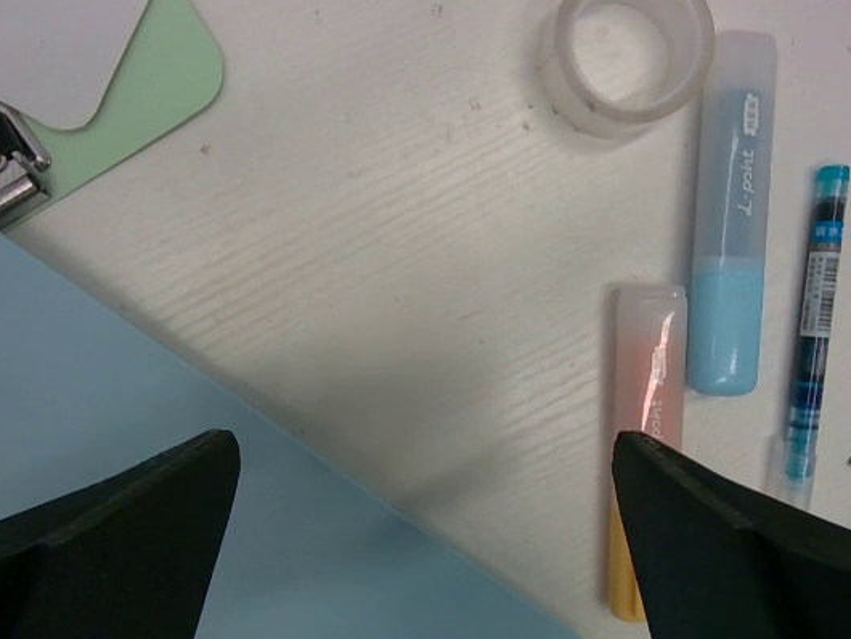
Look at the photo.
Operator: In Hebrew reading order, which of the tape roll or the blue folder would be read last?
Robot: The blue folder
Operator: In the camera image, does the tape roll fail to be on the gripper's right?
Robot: No
